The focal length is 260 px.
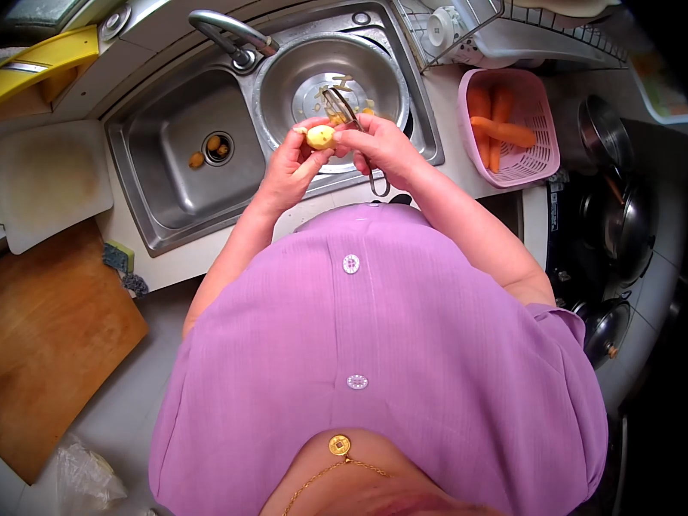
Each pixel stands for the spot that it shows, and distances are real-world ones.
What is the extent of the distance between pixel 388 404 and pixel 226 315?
0.146 m

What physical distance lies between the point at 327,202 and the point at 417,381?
432 mm

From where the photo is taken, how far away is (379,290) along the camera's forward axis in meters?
0.198

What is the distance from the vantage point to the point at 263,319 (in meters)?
0.203

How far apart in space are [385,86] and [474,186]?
29.6 centimetres

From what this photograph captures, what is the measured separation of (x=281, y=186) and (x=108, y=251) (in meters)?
0.605

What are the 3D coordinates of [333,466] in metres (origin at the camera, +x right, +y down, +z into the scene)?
(-0.003, 0.132, 0.129)

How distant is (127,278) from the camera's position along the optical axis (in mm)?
532

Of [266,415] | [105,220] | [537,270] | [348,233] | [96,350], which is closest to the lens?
[266,415]

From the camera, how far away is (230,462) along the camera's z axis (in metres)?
0.126

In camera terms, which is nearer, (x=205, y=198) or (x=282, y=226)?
(x=282, y=226)

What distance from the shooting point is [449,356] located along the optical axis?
16.2cm

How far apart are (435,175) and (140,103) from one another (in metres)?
0.687

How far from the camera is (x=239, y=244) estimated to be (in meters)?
0.328

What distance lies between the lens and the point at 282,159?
29.3cm

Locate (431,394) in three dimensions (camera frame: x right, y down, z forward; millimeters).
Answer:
(62, 91, 155)

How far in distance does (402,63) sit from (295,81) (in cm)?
25.0

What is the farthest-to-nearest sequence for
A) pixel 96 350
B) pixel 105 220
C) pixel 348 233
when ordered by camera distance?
pixel 105 220
pixel 96 350
pixel 348 233

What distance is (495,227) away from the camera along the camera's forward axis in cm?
28.5

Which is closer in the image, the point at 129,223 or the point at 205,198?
the point at 129,223

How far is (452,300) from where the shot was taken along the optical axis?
16.7 centimetres

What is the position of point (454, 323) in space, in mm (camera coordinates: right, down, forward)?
(75, 43, 164)
